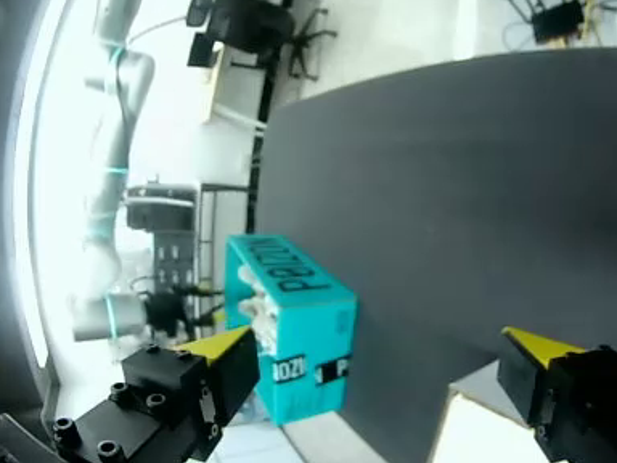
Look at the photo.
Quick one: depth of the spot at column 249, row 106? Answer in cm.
The camera is 325.6 centimetres from the spot at column 249, row 106.
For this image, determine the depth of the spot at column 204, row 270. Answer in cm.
340.5 centimetres.
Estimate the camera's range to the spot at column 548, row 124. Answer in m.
0.286 metres from the camera.
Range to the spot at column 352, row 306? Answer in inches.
Looks like 24.1 inches.
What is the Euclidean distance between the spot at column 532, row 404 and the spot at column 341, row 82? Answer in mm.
approx 2325 millimetres
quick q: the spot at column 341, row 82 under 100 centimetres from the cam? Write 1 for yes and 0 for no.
0
